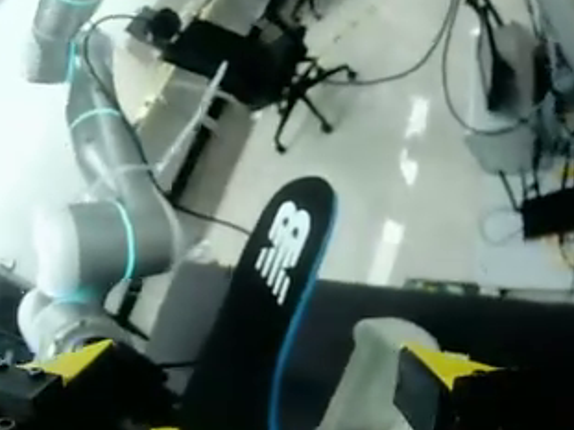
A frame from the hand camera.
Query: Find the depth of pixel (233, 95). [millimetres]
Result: 2071 millimetres.
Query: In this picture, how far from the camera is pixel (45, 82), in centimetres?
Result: 54.1 centimetres.
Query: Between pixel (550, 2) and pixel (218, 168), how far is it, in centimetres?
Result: 269.6 centimetres.
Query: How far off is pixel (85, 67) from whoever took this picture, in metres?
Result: 0.533 metres.
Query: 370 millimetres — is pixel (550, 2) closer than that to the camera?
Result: No.
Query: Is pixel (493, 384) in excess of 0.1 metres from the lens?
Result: No.
